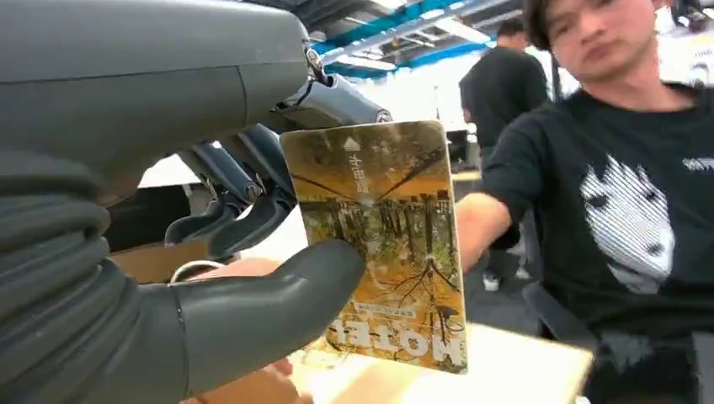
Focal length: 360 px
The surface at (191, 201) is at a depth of 750 millimetres.
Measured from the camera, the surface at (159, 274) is 690 millimetres away.
